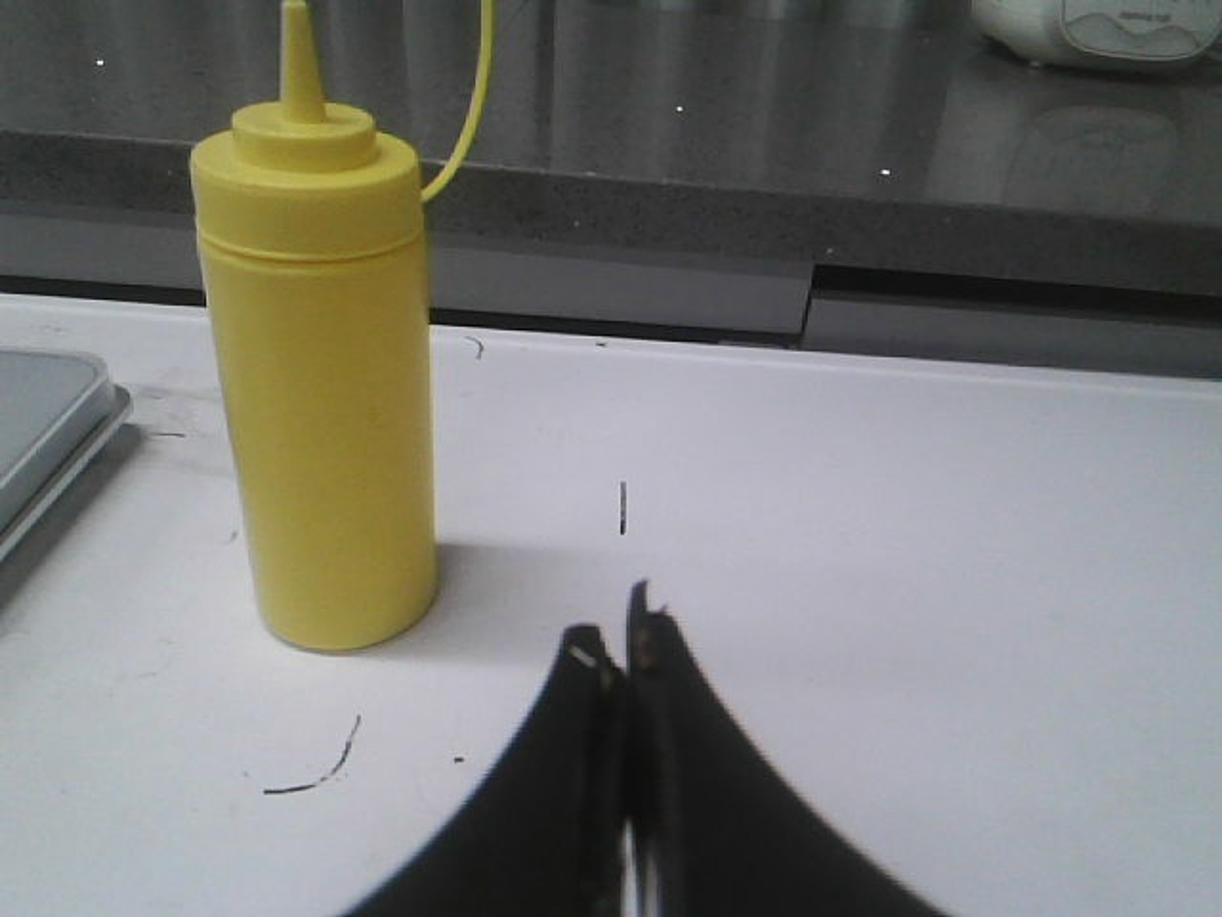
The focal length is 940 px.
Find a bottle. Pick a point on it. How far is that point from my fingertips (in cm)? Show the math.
Where the fingertips would meet: at (629, 695), depth ≈ 11.7 cm
Bottle: at (321, 392), depth ≈ 26.7 cm
Forward = object depth − fingertip depth = 26.7 − 11.7 = 15.0 cm
Right of the fingertips ≈ -8.4 cm
Down from the fingertips ≈ -4.4 cm
Distance = √(forward² + right² + down²) = √(15.0² + (-8.4)² + (-4.4)²) = 17.7 cm
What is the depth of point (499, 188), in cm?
49.8
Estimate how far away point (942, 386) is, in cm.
52.4
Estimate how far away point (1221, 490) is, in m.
0.453
